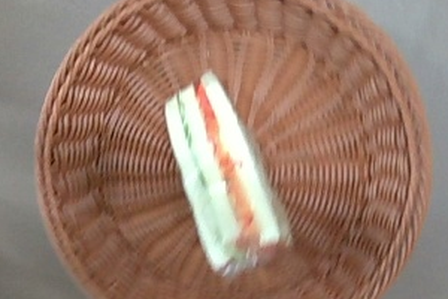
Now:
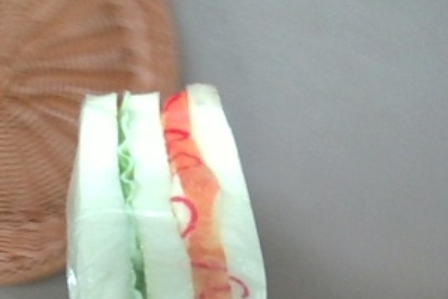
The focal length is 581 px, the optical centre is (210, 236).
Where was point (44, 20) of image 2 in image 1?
[280, 111]
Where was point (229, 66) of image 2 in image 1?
out of view
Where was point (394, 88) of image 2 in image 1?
out of view
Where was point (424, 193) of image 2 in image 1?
out of view
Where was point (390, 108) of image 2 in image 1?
out of view
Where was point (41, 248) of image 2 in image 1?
out of view
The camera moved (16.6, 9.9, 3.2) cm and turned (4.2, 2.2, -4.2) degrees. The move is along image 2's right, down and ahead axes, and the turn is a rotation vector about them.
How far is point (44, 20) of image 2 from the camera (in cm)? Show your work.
In image 1: (280, 111)
Lens distortion: small
Without the rotation = (280, 111) rotated by (-4.2, -2.2, 4.2) degrees = (264, 160)
Disparity in x = 264 - 44 = 220 px
Pixels from centre = 264 - 210 = 54 px
Depth = (focal length * move right - pixels from centre * move ahead) / disparity = (581 * 16.6 - 54 * 3.2) / 220 = (9644.6 - 172.8) / 220 = 9471.8 / 220 = 43.1 cm
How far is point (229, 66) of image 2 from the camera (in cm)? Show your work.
In image 1: out of view, so can't triangulate
Depth by eye: about 43.3 cm
